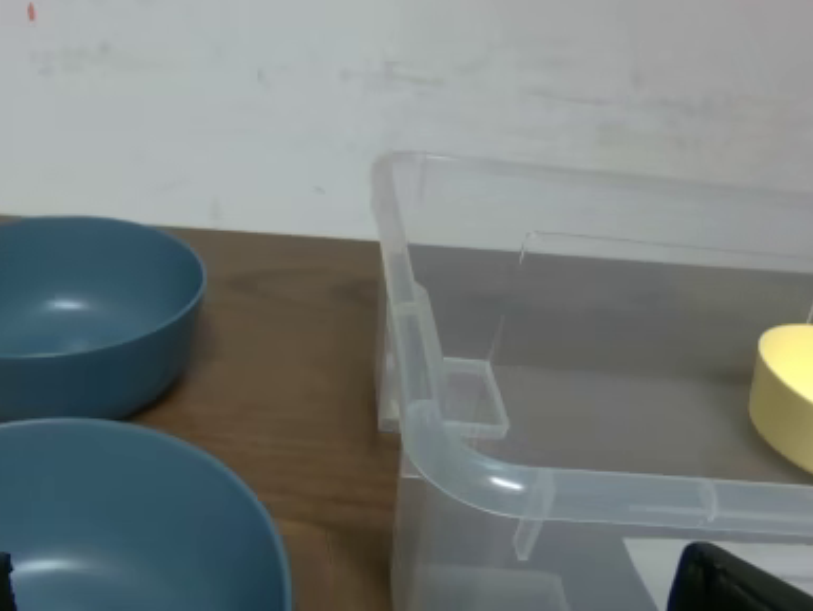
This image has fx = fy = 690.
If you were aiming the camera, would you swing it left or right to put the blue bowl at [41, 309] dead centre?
left
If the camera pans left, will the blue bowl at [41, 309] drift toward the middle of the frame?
yes
